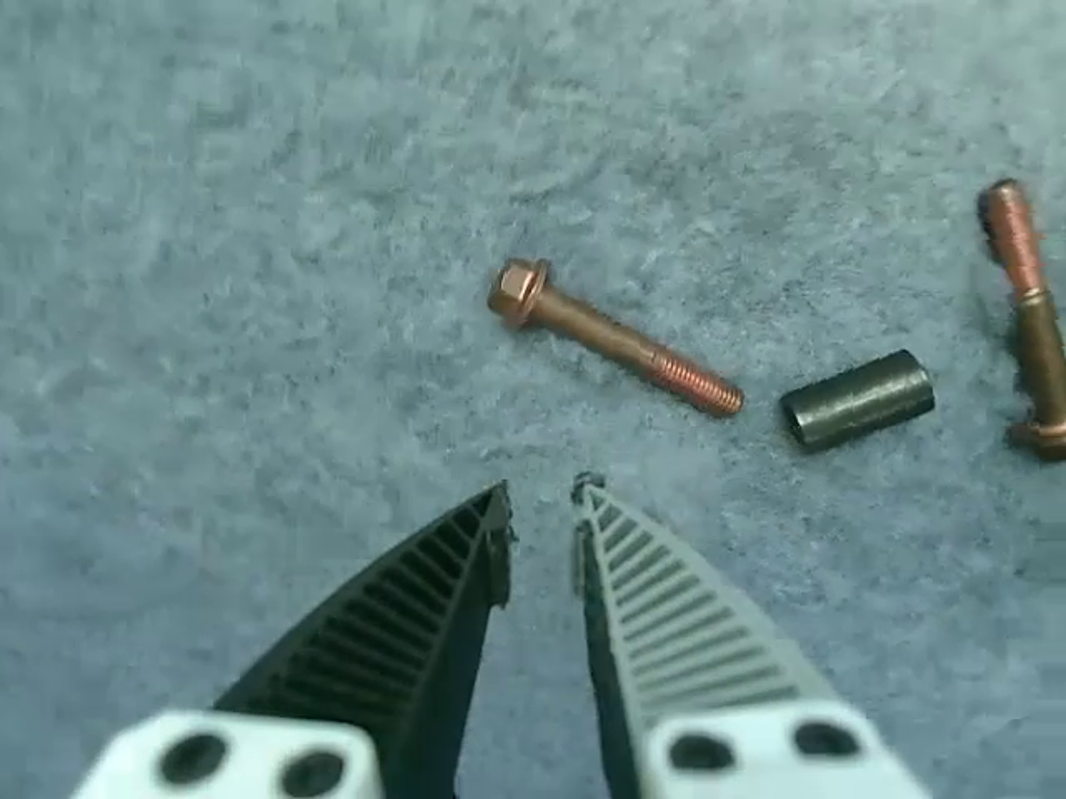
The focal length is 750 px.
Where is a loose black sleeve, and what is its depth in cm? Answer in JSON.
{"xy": [858, 400], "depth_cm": 19.9}
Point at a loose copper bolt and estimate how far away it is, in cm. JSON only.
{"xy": [608, 338], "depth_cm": 20.1}
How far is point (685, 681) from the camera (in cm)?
8.4
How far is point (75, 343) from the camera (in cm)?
20.4
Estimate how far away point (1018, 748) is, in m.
0.254
